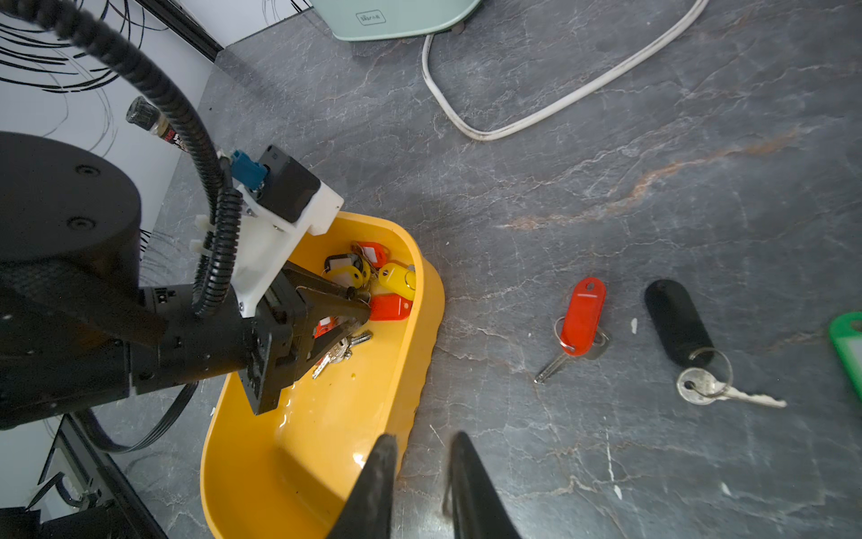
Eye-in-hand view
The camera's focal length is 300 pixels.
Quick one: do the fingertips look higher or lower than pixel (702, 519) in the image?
higher
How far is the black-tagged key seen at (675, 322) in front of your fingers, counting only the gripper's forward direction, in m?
about 0.081 m
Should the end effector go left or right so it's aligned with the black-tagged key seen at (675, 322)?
right
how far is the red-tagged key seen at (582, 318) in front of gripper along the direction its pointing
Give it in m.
about 0.095 m
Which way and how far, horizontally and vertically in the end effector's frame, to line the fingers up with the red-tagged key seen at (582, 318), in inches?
3.9 in right, 0.9 in down
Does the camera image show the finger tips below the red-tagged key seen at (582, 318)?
yes
